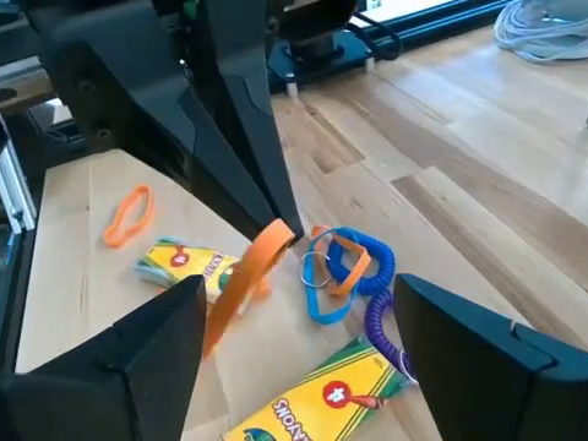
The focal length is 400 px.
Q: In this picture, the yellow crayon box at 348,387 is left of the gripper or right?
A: right
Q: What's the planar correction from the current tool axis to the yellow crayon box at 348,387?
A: right by 0.031m, then down by 0.103m
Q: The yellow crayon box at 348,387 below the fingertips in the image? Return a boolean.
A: true
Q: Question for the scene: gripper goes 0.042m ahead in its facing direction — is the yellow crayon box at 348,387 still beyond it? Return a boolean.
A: true
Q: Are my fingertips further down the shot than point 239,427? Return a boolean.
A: false
